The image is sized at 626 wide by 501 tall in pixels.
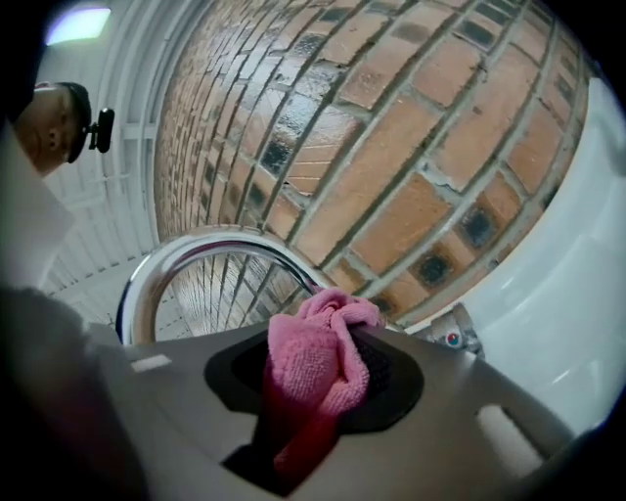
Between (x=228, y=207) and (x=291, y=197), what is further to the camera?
(x=228, y=207)

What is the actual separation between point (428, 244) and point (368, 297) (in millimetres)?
99

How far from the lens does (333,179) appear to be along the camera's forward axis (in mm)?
161

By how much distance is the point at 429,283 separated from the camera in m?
0.139

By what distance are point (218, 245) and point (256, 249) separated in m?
0.029

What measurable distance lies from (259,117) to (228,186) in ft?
0.469

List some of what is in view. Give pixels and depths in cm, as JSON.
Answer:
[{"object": "faucet", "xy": [195, 249], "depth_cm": 8.1}, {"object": "cloth", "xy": [316, 362], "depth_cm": 5.4}]

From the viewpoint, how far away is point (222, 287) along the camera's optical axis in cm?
42.1

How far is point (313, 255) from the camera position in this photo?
0.206 metres

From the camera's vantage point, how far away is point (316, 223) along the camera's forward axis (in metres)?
0.189

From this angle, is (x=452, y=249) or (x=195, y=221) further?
(x=195, y=221)

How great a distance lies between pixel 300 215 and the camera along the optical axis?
0.646ft

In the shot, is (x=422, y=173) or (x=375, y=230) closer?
(x=422, y=173)

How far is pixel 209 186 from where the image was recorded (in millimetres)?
296

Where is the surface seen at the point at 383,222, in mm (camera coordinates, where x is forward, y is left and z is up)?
(148, -73, 27)

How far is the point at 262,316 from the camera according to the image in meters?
0.340

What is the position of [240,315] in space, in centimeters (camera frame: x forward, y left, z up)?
(41.9, 24.1, -21.8)

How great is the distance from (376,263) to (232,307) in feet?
1.559
